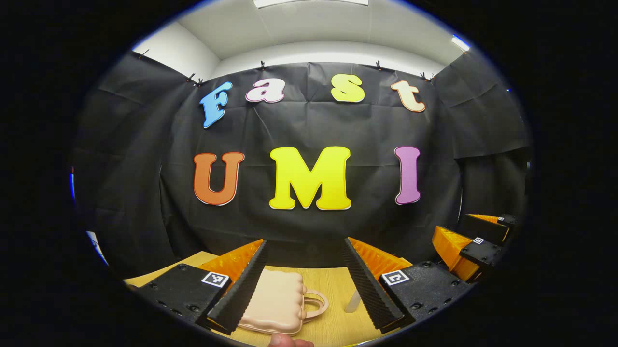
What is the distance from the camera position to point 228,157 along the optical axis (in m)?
0.67

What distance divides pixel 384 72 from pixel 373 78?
164 mm

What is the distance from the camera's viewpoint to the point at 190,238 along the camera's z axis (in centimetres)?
62.0

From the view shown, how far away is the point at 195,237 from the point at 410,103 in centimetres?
151.4

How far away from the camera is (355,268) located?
0.09 m

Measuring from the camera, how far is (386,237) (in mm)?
604

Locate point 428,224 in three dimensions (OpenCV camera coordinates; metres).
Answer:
(0.640, 0.286, 0.597)

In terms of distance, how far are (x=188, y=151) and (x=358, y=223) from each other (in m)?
0.97

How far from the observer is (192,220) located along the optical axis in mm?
619

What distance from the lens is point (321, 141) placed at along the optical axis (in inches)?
25.48

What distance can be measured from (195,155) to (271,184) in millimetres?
495

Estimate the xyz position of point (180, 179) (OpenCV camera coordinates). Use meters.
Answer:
(-0.704, 0.013, 0.640)

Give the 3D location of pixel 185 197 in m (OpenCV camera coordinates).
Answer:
(-0.660, 0.125, 0.633)

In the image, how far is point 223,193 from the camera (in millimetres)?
644

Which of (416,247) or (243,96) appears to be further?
(243,96)

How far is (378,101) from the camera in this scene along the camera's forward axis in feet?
2.23

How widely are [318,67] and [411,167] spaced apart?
0.82 metres

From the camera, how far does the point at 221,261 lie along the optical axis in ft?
0.25

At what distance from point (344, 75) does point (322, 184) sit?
72.7 cm
